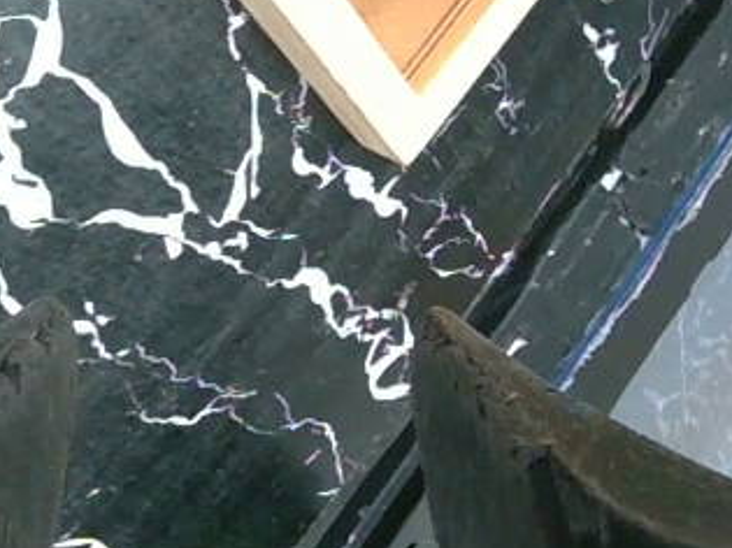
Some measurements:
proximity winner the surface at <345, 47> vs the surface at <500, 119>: the surface at <345, 47>
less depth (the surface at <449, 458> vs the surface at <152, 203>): the surface at <449, 458>
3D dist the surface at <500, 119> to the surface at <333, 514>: 0.154 m
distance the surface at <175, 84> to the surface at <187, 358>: 0.084 m
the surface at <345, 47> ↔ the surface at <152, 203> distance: 0.063 m
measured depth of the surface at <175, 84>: 0.241 m
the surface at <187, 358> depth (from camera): 0.286 m
